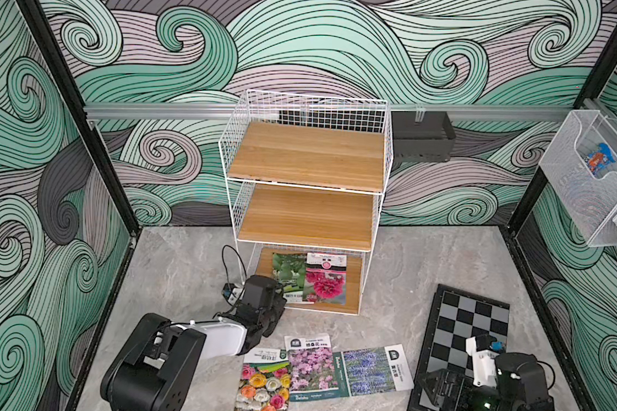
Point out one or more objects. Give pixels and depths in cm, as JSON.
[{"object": "mixed colour flower seed packet", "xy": [262, 394], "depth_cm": 89.6}, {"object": "pink flower seed packet", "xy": [317, 372], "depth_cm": 92.8}, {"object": "blue red item in bin", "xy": [597, 160], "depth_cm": 85.0}, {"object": "white wire shelf rack", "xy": [307, 174], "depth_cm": 75.0}]
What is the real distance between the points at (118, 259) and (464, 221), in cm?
107.8
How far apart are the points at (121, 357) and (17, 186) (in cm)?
50.1
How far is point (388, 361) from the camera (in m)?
0.949
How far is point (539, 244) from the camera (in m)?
1.155
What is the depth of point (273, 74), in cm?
92.6
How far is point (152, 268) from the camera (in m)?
1.138
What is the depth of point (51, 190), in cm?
89.0
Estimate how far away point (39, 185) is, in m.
0.850
